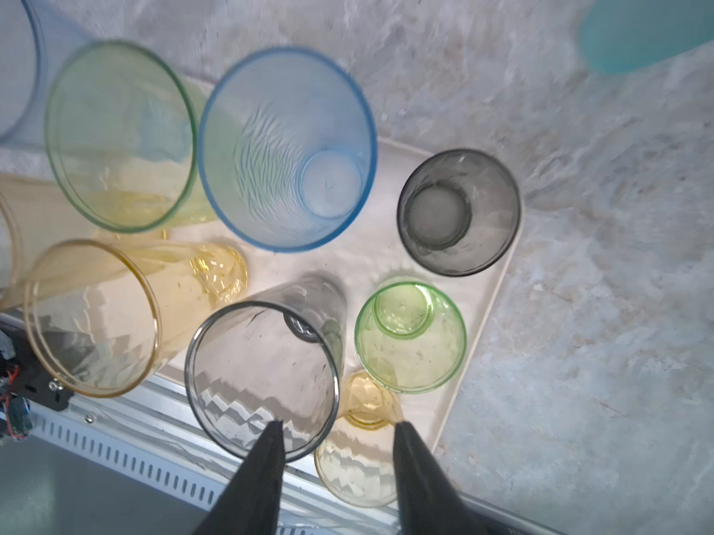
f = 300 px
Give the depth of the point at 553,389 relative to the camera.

approx. 28.4 cm

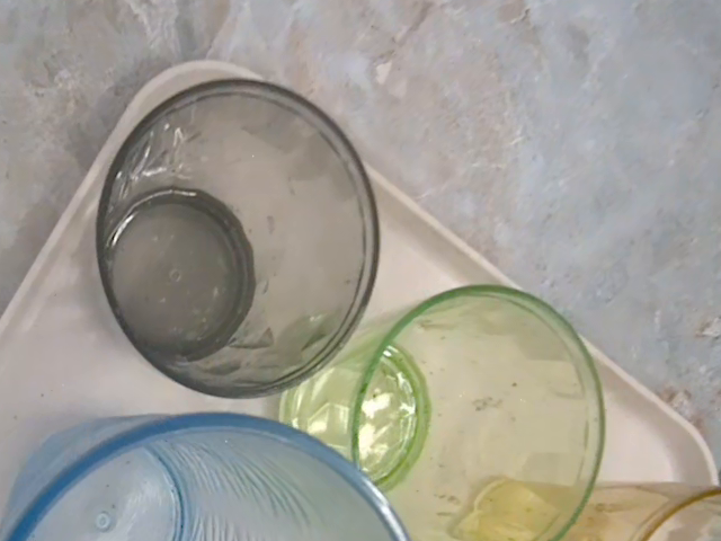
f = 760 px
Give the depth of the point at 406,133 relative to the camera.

approx. 31.5 cm

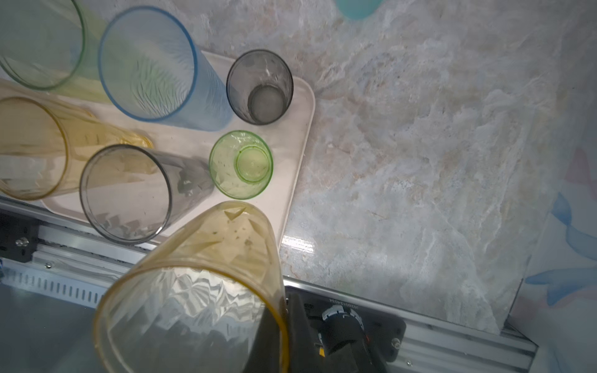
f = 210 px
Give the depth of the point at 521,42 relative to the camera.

approx. 28.8 cm

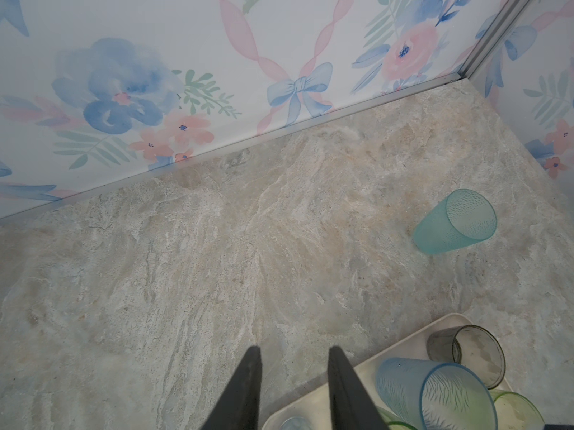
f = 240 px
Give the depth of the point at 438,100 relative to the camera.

approx. 60.0 cm

